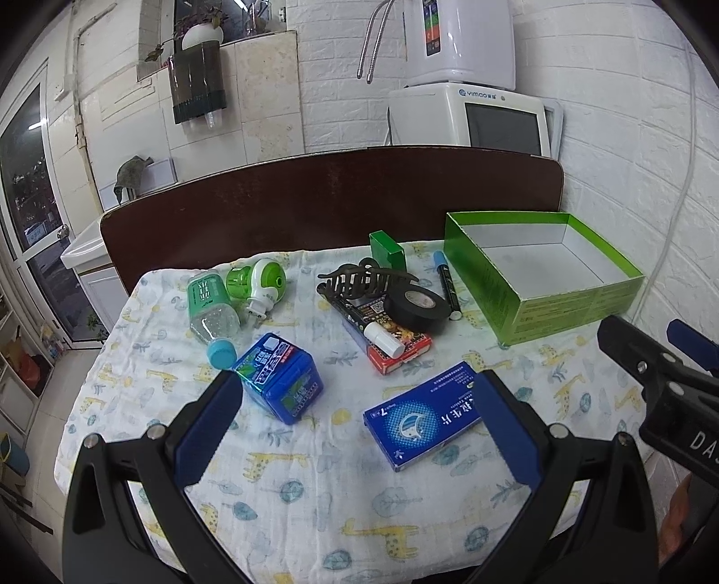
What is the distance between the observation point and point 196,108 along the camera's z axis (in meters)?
0.56

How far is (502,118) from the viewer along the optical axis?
35.5 centimetres

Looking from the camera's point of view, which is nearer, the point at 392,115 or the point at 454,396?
the point at 454,396

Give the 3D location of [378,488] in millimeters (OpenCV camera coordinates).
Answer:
(14, 148, 171)

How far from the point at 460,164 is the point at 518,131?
165 millimetres

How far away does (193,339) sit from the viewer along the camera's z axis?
0.31 meters

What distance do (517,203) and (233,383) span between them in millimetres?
474

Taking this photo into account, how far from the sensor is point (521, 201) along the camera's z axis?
39.1 centimetres

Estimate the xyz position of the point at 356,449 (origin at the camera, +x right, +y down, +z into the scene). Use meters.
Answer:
(-0.003, 0.127, 0.199)

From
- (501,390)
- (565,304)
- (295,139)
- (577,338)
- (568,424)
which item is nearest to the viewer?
(501,390)

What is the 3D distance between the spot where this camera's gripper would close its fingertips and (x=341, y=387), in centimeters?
13.2

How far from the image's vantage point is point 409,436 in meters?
0.19

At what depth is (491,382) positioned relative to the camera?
92 mm

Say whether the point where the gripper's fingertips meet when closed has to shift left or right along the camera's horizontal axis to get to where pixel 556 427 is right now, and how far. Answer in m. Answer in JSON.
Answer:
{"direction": "right", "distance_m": 0.061}

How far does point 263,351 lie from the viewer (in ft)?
0.72

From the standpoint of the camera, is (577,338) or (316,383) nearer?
(316,383)

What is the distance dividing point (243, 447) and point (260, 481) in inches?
1.44

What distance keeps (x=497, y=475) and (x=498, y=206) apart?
1.271ft

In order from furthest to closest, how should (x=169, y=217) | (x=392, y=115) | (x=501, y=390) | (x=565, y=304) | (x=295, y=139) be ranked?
(x=295, y=139)
(x=392, y=115)
(x=169, y=217)
(x=565, y=304)
(x=501, y=390)

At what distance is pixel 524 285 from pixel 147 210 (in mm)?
594

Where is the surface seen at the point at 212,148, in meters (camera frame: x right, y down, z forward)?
(-0.481, -0.476, 0.712)

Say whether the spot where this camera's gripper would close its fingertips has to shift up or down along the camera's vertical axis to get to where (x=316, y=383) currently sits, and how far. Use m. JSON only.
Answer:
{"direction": "down", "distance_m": 0.044}

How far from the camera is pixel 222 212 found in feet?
1.17

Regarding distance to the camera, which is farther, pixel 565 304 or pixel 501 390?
pixel 565 304

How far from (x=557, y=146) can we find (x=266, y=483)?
0.65 meters

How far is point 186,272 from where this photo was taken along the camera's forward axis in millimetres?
383

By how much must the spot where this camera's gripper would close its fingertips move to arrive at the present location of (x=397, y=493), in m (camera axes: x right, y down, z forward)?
(0.028, 0.116, 0.036)
